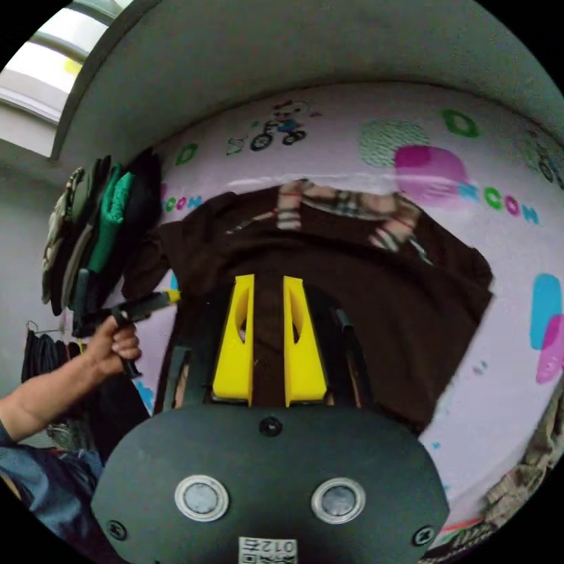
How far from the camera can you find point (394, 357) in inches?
8.59

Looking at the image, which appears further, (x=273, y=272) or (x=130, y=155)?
(x=130, y=155)

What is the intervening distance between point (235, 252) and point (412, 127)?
41.4cm

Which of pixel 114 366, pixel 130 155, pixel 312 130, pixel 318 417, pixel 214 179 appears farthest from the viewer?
pixel 130 155

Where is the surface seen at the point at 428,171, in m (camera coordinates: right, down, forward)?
(0.242, -0.176, 0.228)

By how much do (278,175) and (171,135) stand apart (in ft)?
1.901

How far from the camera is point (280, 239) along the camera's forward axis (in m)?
0.298

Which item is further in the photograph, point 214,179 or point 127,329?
point 214,179

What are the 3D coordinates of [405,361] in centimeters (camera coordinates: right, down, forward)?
(16.2, 10.5, 21.1)

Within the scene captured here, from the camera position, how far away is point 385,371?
0.219 metres

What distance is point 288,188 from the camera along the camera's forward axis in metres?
0.305

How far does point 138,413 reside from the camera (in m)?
0.357

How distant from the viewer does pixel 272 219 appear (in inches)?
12.33

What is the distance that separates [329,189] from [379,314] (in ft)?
0.678

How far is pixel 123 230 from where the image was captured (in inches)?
15.78

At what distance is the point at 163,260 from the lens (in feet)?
1.309

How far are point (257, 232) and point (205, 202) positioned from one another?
0.474ft

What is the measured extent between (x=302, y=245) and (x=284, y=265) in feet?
0.135

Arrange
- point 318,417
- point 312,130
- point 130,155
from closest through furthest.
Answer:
point 318,417, point 312,130, point 130,155

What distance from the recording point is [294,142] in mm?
328

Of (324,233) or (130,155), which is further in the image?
(130,155)

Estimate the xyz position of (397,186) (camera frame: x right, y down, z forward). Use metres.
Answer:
(0.182, -0.145, 0.246)

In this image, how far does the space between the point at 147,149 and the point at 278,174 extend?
0.597 m
